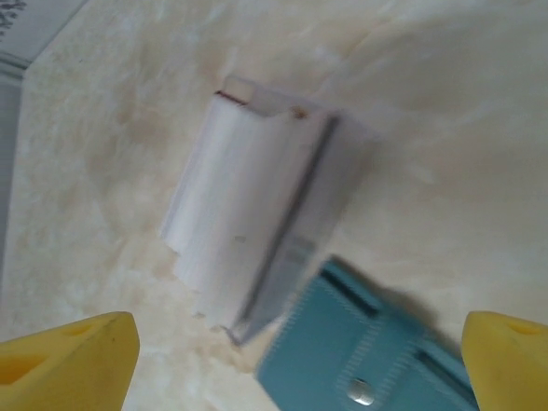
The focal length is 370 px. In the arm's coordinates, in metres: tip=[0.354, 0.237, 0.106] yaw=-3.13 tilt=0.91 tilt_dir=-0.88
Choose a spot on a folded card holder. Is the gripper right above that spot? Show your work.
Folded card holder: pixel (373, 360)
Where the gripper would land: (430, 303)
Gap right in the image ≈ -0.022 m
Gap up in the image ≈ -0.024 m
Image right, in the arm's axes = (cos(yaw), sin(yaw)) = (cos(-3.13), sin(-3.13)) = (-1.000, -0.012)
Image up, in the arm's axes = (-sin(yaw), cos(yaw)) = (0.012, -1.000)
Move = gap right * image right + gap up * image up = -0.022 * (-1.000, -0.012) + (-0.024) * (0.012, -1.000) = (0.022, 0.024) m
Target = tip + move = (0.354, 0.237) + (0.022, 0.024) = (0.376, 0.261) m
Distance to move = sqrt(0.022^2 + 0.024^2) = 0.033 m
Lined up (within 0.02 m)? 0.033 >= 0.02, so no
